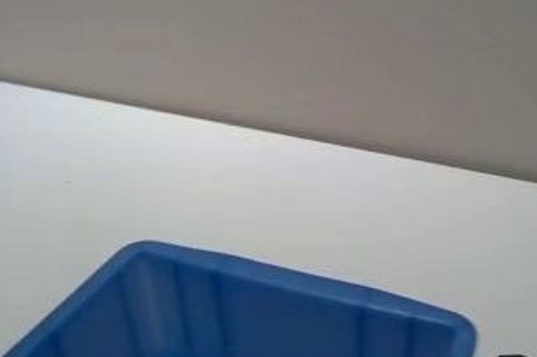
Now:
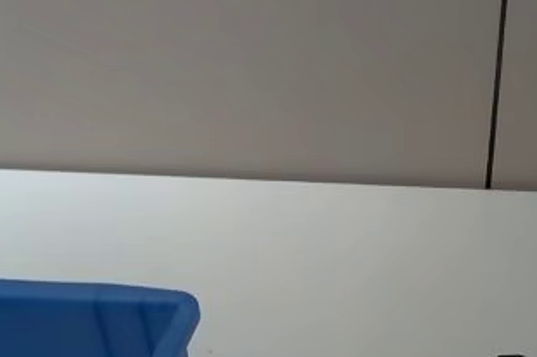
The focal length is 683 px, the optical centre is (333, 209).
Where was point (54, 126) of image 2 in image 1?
[288, 88]
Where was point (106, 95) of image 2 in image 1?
[348, 63]
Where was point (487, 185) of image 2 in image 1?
out of view
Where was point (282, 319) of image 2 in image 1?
[530, 347]
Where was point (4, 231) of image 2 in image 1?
[233, 192]
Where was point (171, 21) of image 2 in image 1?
out of view
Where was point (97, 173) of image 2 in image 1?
[323, 141]
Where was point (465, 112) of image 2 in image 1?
out of view
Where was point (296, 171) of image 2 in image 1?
out of view
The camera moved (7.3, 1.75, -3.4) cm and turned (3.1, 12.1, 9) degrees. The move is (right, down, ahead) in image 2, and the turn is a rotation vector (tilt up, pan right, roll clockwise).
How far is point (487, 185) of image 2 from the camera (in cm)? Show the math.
In image 1: out of view, so can't triangulate
Estimated depth ≈ 56.9 cm
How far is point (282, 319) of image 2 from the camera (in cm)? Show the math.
In image 1: (530, 347)
Lens distortion: small
Corrected for the turn = (530, 347) rotated by (-3.1, -12.1, -9) degrees = (404, 359)
Shift in x = 404 − 282 = 122 px
Pixels from centre = 404 − 333 = 71 px
Depth = (focal length × move right − pixels from centre × move ahead) / shift = (683 × 7.3 − 71 × (-3.4)) / 122 = (4985.9 − (-241.4)) / 122 = 5227.3 / 122 = 42.8 cm
